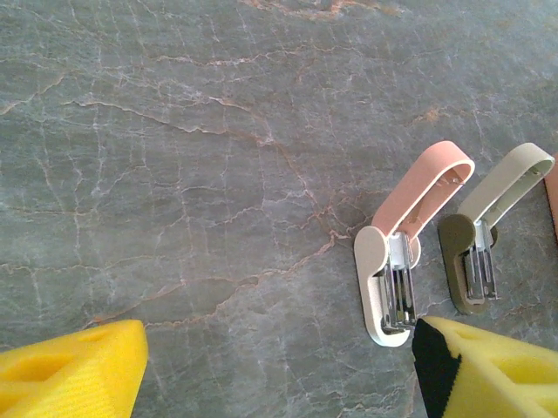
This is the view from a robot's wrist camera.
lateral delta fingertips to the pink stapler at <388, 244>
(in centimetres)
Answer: Right by 6 cm
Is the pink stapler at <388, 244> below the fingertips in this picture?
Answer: No
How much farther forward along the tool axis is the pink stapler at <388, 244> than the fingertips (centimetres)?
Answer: 9 cm
